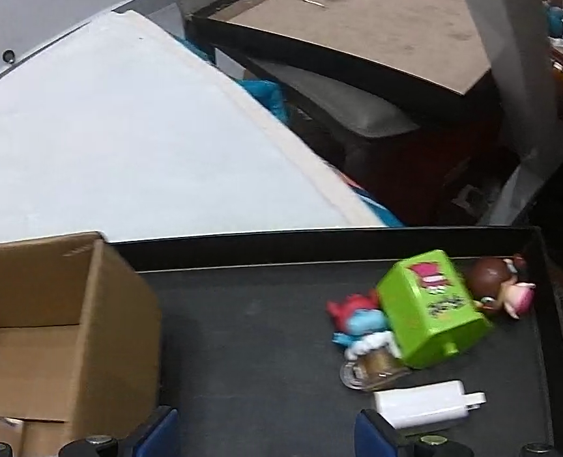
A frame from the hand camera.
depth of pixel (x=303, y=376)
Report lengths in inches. Estimated at 10.6 in.
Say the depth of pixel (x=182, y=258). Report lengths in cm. The camera is 31.0 cm from pixel (x=182, y=258).
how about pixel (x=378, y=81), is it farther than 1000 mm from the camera nope
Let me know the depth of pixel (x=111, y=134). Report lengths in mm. Approximately 424 mm.
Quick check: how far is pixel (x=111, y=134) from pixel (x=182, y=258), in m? About 0.181 m, straight-line.
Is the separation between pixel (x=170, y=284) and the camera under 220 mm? nope
